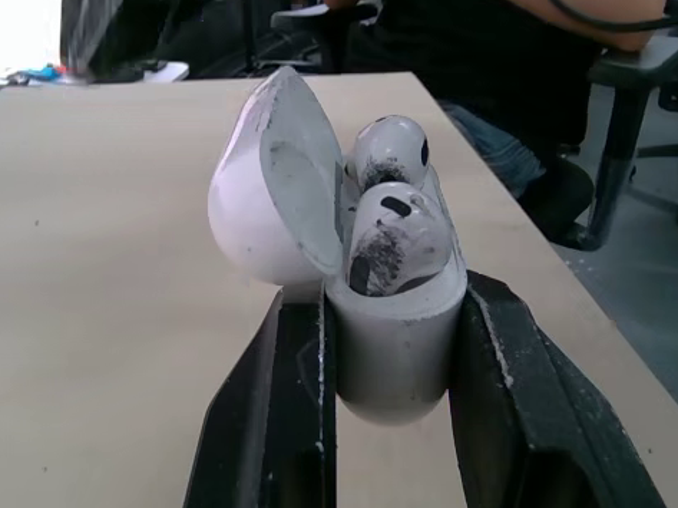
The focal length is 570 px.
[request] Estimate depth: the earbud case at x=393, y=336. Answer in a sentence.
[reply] The photo places the earbud case at x=393, y=336 at a depth of 74mm.
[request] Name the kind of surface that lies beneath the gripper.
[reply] A light-coloured tabletop
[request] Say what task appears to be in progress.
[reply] Gripping an open earbud case
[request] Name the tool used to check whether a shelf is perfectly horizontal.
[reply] A spirit level
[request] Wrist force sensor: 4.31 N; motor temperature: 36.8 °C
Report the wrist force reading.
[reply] 4.31 N
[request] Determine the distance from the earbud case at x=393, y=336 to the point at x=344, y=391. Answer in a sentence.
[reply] distance from the earbud case at x=393, y=336 to the point at x=344, y=391 is roughly 15mm
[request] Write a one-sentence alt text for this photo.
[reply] A black gripper holds an open white case with two smudged earbuds inside, above a pale table.
